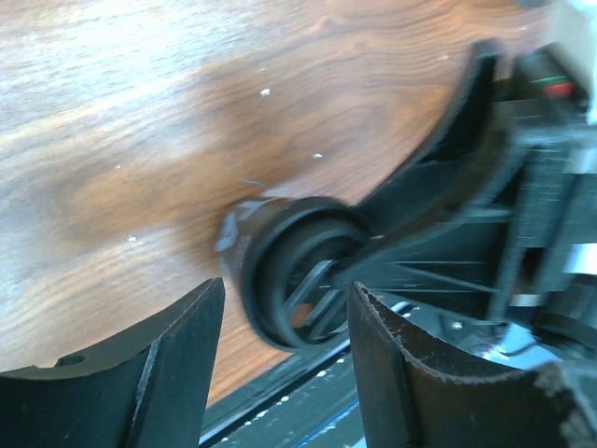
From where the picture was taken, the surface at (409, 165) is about 7 in away.
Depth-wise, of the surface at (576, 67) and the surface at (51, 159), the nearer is the surface at (576, 67).
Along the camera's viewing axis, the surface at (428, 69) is 13 in out.
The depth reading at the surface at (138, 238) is 9 in.
